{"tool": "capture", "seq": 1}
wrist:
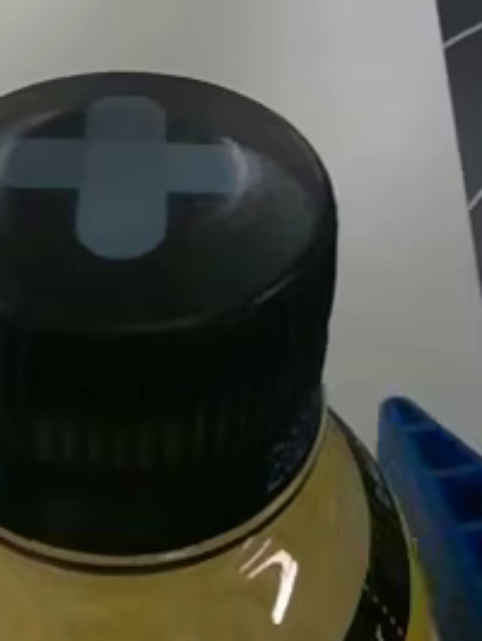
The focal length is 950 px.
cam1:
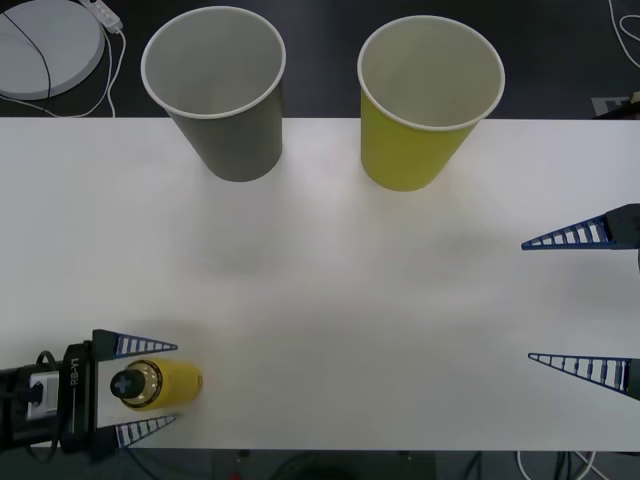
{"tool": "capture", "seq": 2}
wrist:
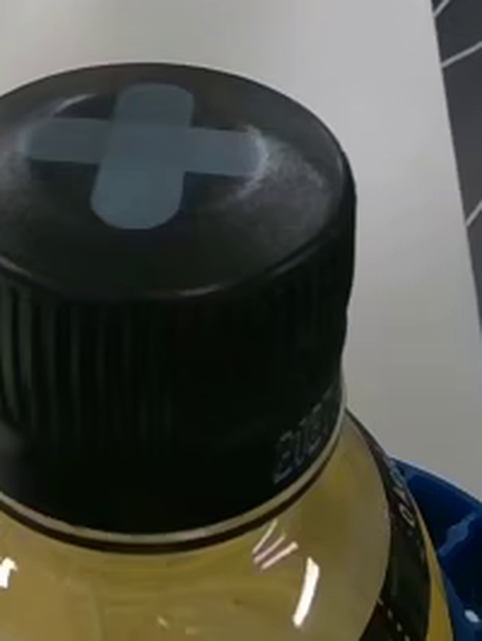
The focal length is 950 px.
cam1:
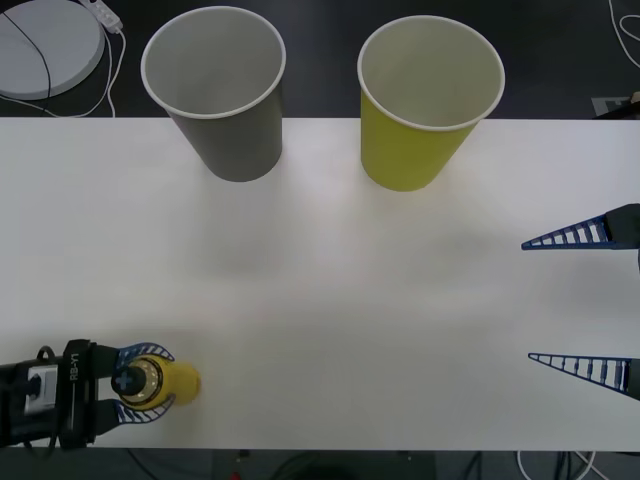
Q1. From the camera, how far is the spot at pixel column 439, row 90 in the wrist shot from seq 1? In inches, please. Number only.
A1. 18.2

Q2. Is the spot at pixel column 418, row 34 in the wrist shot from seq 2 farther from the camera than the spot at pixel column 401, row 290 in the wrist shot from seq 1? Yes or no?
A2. Yes

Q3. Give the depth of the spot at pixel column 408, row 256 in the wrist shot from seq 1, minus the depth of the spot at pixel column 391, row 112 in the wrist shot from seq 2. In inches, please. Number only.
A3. -3.9

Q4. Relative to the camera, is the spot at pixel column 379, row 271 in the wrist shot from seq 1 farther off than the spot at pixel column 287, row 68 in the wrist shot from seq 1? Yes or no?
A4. No

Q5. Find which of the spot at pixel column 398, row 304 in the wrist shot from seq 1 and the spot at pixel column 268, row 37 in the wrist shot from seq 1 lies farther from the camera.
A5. spot at pixel column 268, row 37 in the wrist shot from seq 1

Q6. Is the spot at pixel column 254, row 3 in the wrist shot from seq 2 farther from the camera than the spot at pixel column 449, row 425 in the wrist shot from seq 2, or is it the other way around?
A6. spot at pixel column 254, row 3 in the wrist shot from seq 2

